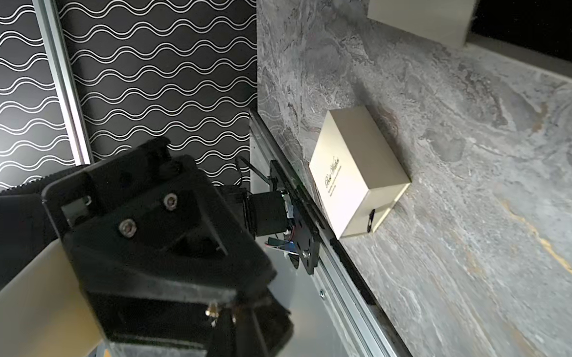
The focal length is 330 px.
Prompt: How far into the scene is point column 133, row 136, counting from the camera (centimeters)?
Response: Roughly 69.5 cm

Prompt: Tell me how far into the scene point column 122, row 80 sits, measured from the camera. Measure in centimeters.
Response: Roughly 63.0 cm

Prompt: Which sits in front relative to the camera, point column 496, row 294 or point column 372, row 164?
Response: Point column 496, row 294

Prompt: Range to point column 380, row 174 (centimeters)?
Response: Roughly 26.2 cm

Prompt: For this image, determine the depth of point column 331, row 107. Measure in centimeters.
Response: Roughly 36.4 cm

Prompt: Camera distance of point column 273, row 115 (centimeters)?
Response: Roughly 59.7 cm

